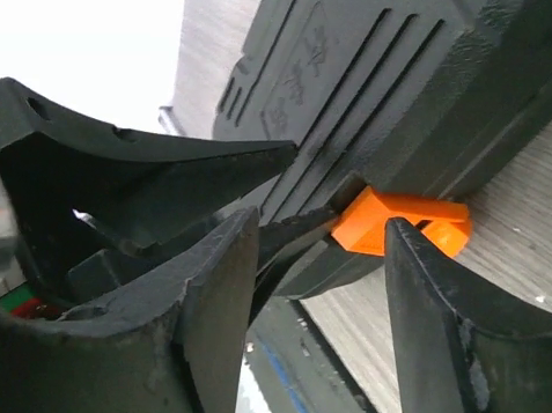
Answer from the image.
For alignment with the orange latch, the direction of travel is right.
